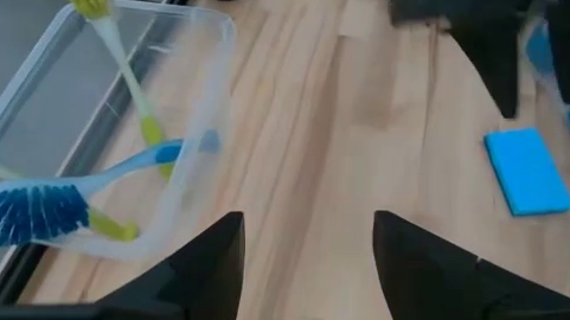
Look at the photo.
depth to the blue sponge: 43.2 centimetres
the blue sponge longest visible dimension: 10.4 centimetres
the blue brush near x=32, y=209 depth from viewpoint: 26.1 centimetres
